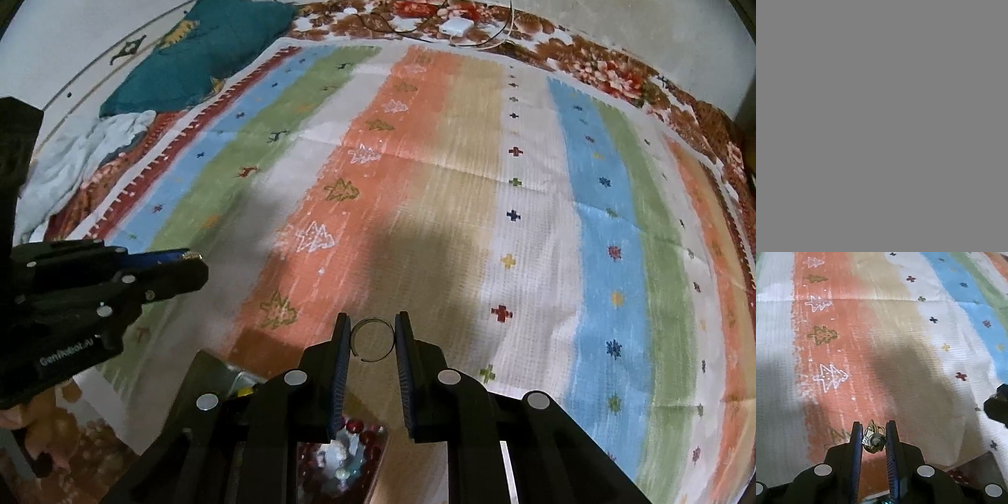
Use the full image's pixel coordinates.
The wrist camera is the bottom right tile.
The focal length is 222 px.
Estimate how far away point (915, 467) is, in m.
0.082
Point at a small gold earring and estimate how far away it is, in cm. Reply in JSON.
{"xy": [872, 442], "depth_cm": 11.9}
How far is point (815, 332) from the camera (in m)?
0.298
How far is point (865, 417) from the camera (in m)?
0.252
